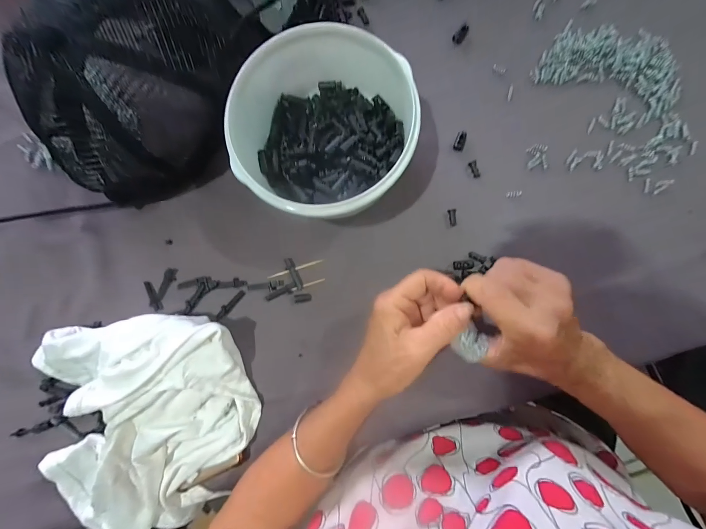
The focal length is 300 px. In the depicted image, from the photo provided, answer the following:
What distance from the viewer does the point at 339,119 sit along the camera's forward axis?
0.295 meters

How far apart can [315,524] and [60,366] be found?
0.287 metres

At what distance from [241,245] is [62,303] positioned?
20.9cm

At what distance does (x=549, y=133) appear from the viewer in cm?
31.1

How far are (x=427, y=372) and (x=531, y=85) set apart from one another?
31.6 cm

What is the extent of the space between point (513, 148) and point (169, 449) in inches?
18.05

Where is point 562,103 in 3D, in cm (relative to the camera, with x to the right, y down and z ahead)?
(21.4, -16.5, 31.2)

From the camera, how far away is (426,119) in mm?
325

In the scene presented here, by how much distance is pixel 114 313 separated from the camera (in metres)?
0.334

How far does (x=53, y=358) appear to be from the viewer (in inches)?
11.47

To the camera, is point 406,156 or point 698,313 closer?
point 406,156

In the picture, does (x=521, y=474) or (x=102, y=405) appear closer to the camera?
(x=521, y=474)

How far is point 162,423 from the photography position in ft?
0.936

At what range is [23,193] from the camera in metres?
0.346

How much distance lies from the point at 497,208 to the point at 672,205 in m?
0.166

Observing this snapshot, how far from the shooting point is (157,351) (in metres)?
0.277

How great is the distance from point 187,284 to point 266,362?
12.1 centimetres

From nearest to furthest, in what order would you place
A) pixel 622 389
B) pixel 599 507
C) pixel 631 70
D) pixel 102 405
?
pixel 599 507 < pixel 622 389 < pixel 102 405 < pixel 631 70

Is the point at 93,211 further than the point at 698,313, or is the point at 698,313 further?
the point at 93,211

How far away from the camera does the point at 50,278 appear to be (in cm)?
33.6

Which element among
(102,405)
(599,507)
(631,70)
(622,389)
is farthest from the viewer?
(631,70)

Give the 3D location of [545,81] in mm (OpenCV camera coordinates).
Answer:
(199, -189, 314)

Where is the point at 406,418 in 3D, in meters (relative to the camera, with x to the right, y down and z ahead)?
(0.054, 0.156, 0.307)
